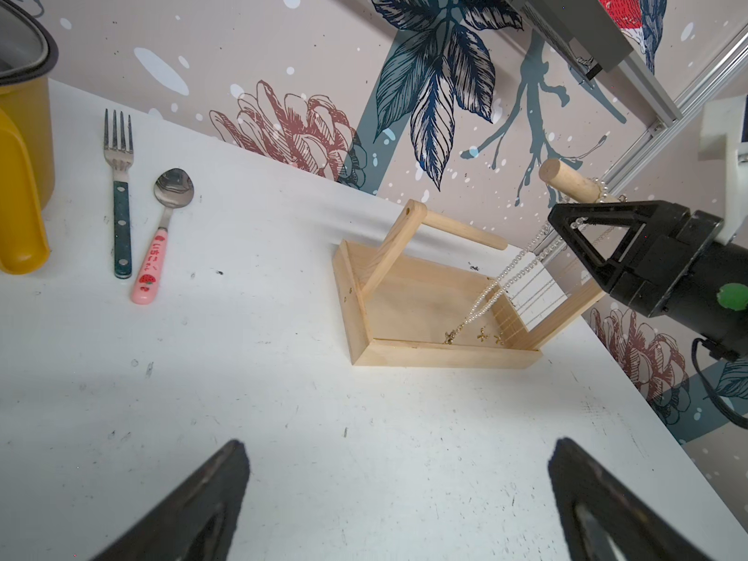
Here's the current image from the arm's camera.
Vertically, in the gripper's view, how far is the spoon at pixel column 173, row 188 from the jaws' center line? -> 12 mm up.
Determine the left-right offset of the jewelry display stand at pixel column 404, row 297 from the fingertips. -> 10 mm right.
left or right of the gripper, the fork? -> Left.
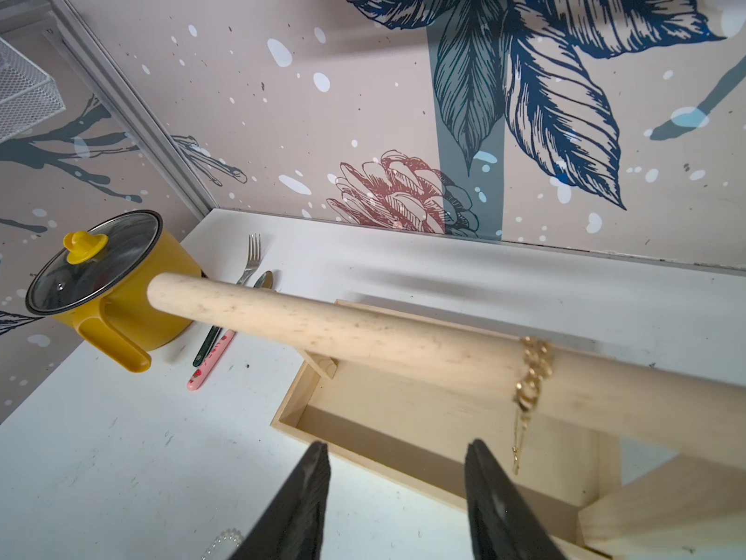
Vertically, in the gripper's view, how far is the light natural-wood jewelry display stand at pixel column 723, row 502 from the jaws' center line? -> 11 mm down.
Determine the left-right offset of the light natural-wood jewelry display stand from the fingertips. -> 98 mm right.
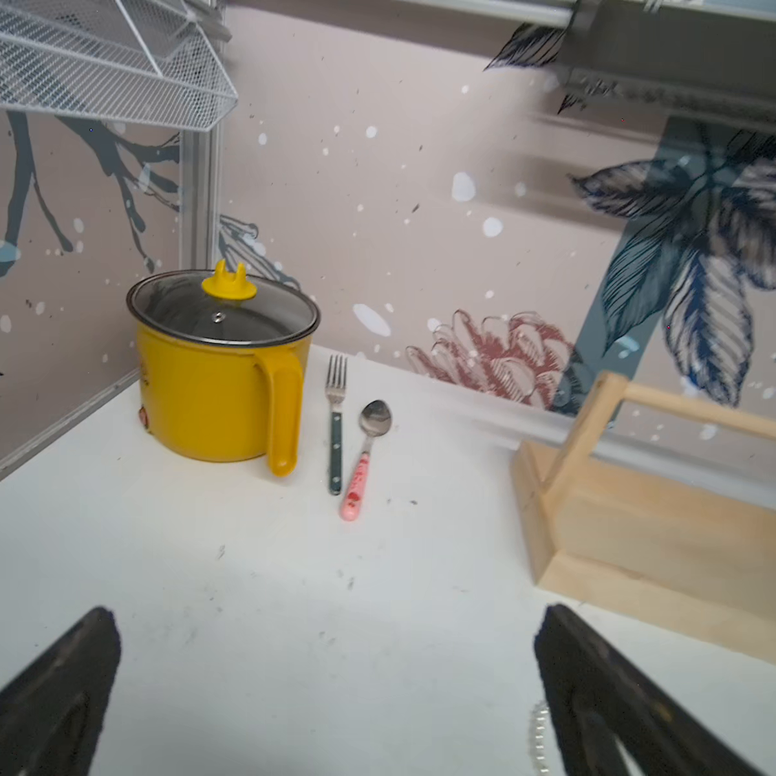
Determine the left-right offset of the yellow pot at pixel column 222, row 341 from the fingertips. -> 78 mm left.
